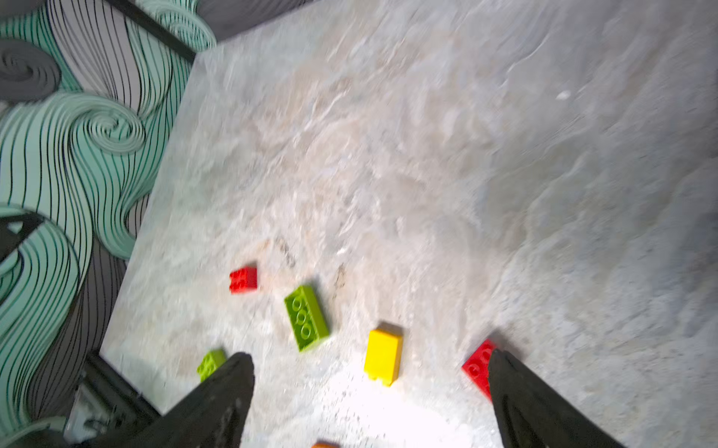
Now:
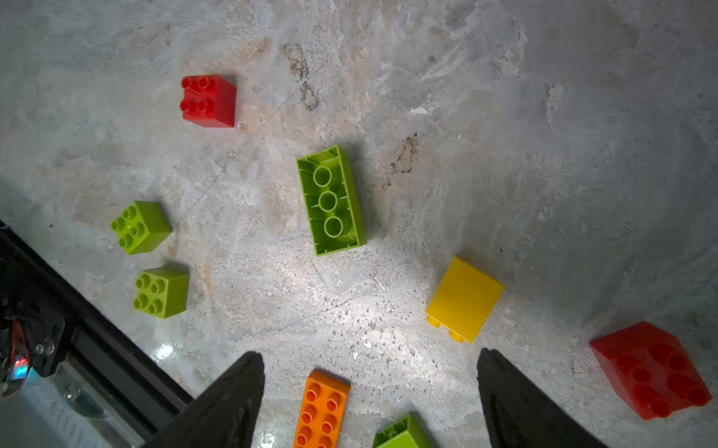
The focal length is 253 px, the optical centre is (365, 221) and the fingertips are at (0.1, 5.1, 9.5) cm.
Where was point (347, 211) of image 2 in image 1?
[310, 320]
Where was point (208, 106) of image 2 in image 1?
[242, 283]
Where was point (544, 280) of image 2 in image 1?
[427, 328]
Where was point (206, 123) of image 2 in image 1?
[243, 292]
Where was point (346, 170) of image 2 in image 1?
[308, 296]
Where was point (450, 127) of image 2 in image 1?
[357, 254]
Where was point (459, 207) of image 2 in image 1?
[372, 298]
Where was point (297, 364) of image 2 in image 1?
[306, 441]
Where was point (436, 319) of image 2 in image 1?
[372, 374]
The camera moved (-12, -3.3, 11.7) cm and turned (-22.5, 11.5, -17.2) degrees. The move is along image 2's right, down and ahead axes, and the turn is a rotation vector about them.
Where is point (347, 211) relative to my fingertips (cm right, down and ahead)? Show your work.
In image 1: (310, 320)
Lens distortion: small
Corrected for the turn = (310, 320) rotated by (22.5, -11.5, 17.2) degrees = (246, 192)
Disparity in x = 246 − 347 = -101 px
Pixels from centre = 246 − 365 = -119 px
Depth = (focal length × move right − pixels from centre × move ahead) ÷ disparity = (253 × (-12) − (-119) × 11.7) ÷ (-101) = (-3036 − (-1392.3)) ÷ (-101) = -1643.7 ÷ (-101) = 16.3 cm
Right of the camera = (x − centre x) × depth ÷ focal length = (347 − 365) × 16.3 ÷ 253 = -1.2 cm
Down from the camera = (y − centre y) × depth ÷ focal length = (211 − 221) × 16.3 ÷ 253 = -0.6 cm
From the fingertips = (right, down, depth) − fingertips = (-1.2, -0.6, 16.3) − (0.1, 5.1, 9.5) = (-1.3, -5.7, 6.8) cm
Between the fingers? no
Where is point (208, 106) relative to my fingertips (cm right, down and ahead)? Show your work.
In image 1: (242, 283)
Lens distortion: small
Corrected for the turn = (242, 283) rotated by (22.5, -11.5, 17.2) degrees = (170, 131)
Disparity in x = 170 − 208 = -38 px
Pixels from centre = 170 − 365 = -195 px
Depth = (focal length × move right − pixels from centre × move ahead) ÷ disparity = (253 × (-12) − (-195) × 11.7) ÷ (-38) = (-3036 − (-2281.5)) ÷ (-38) = -754.5 ÷ (-38) = 19.9 cm
Right of the camera ≈ -12.4 cm
Down from the camera ≈ -8.6 cm
From the fingertips = (right, down, depth) − fingertips = (-12.4, -8.6, 19.9) − (0.1, 5.1, 9.5) = (-12.5, -13.7, 10.4) cm
Between the fingers? no
